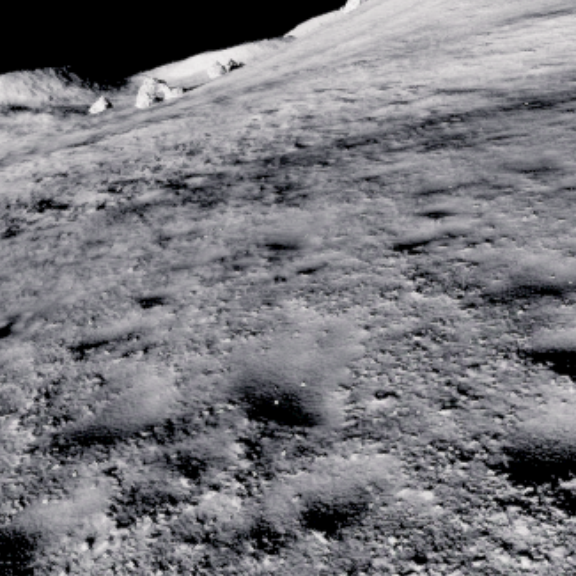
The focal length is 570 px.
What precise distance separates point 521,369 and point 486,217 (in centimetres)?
343

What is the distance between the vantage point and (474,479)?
3564 mm

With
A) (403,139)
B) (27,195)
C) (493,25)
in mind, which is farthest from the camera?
(493,25)

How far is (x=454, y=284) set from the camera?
5.84 metres

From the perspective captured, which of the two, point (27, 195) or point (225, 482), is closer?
point (225, 482)

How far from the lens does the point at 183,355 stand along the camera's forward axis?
6.55m

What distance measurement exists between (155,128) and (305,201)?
28.1 metres

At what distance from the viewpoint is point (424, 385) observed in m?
4.55

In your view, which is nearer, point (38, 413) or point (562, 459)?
point (562, 459)

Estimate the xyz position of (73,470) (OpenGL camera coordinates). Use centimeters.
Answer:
(-165, -139, -531)

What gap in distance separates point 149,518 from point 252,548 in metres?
0.93

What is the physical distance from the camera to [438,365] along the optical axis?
4699 millimetres

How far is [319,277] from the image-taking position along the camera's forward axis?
7.24 meters

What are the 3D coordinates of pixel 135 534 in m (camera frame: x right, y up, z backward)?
(-0.94, -1.55, -4.34)

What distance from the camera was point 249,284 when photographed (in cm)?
782

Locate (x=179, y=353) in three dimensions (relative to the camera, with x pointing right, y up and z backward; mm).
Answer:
(-1092, -633, -6622)

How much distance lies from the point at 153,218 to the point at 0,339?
5.16 m

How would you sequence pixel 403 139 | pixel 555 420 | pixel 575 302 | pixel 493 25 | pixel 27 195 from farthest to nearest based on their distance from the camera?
pixel 493 25
pixel 27 195
pixel 403 139
pixel 575 302
pixel 555 420

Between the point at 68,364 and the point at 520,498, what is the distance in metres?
5.58

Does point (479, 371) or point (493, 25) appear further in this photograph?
point (493, 25)

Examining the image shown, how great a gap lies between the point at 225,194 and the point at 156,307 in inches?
241

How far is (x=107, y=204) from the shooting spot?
17289mm

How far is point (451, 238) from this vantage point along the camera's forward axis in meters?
6.96
